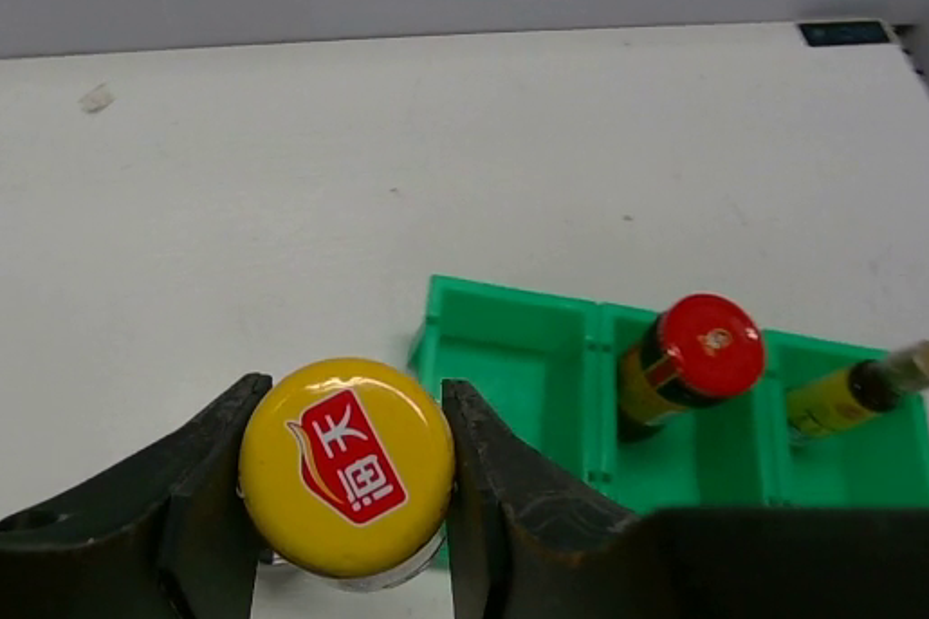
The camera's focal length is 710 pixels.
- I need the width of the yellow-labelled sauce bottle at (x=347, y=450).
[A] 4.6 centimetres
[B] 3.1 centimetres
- [B]
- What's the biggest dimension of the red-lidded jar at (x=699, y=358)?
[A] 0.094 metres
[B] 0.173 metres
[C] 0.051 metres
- [A]
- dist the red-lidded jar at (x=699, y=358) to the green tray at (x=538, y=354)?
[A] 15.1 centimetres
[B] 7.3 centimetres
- [A]
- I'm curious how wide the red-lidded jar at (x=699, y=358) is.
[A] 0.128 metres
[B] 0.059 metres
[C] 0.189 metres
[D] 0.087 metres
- [B]
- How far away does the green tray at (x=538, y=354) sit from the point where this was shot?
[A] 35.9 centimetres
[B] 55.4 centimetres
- [B]
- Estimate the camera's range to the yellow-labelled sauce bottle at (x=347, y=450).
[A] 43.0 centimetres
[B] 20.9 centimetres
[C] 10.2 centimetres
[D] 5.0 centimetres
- [C]
